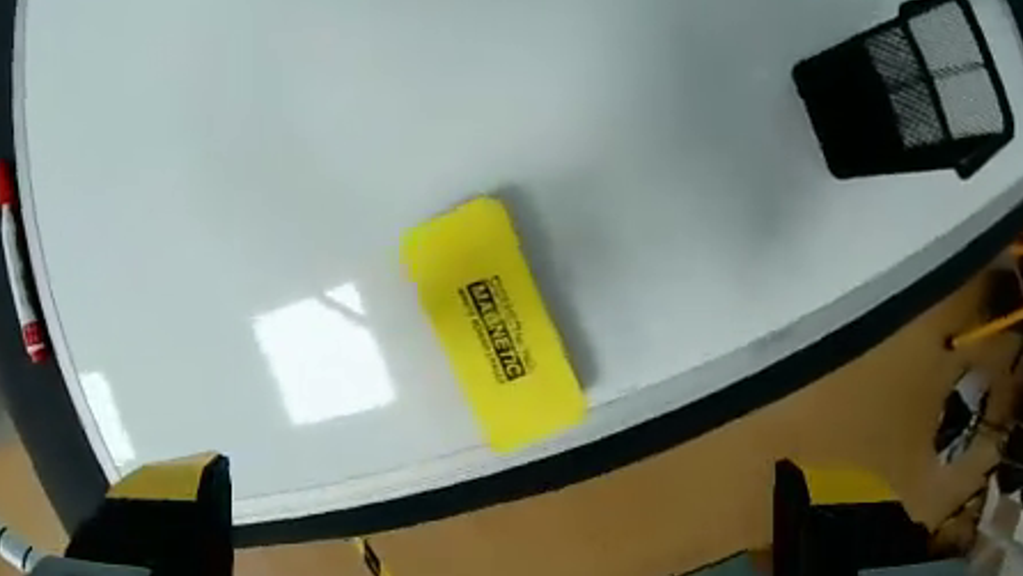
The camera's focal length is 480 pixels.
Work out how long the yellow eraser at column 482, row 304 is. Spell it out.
Four inches

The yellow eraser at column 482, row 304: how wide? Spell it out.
Two inches

